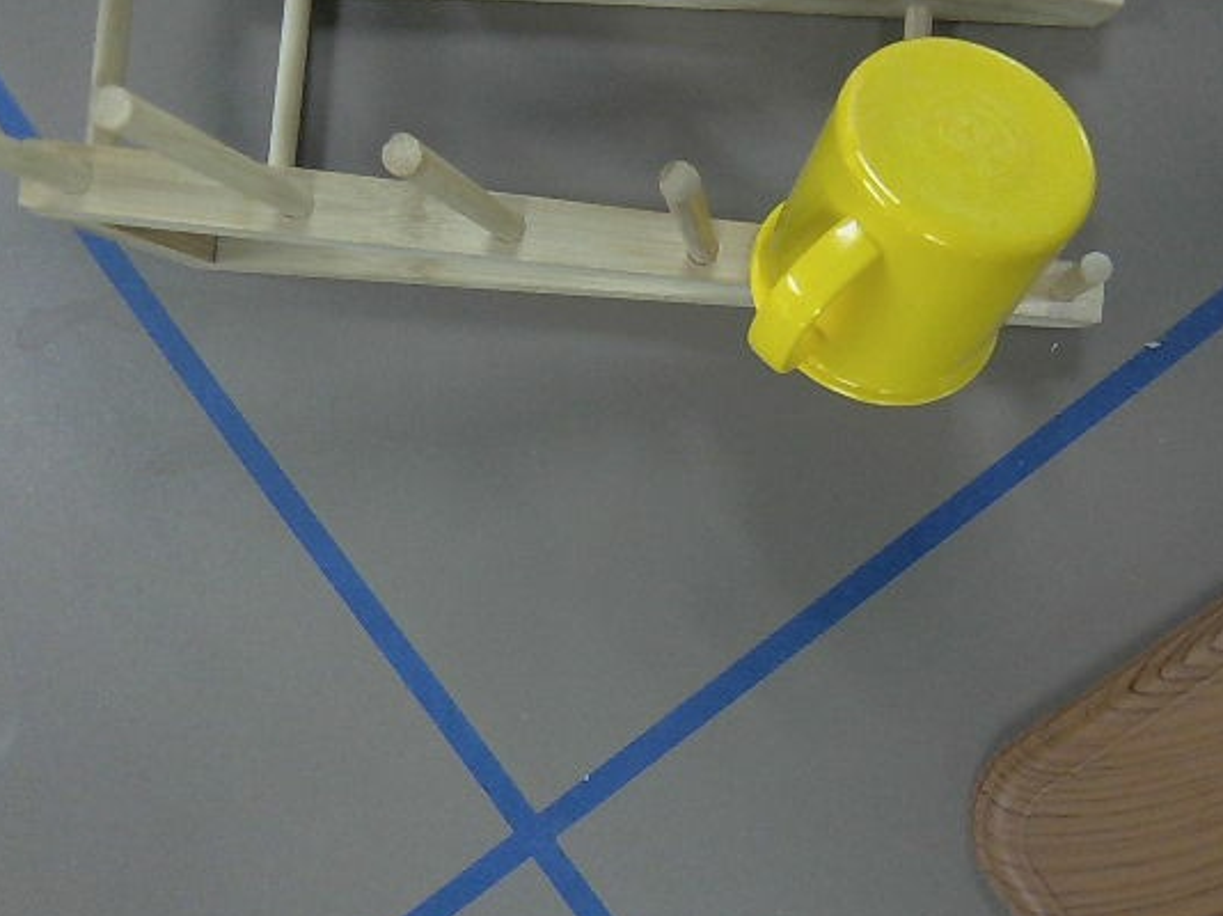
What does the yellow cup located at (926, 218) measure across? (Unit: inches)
approx. 2.5 in

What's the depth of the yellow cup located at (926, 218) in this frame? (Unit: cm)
approx. 24.1 cm

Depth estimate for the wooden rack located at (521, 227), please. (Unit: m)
approx. 0.299 m

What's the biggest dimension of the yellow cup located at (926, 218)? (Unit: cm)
approx. 9.4 cm

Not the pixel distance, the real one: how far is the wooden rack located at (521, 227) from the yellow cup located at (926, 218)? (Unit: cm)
approx. 11.6 cm

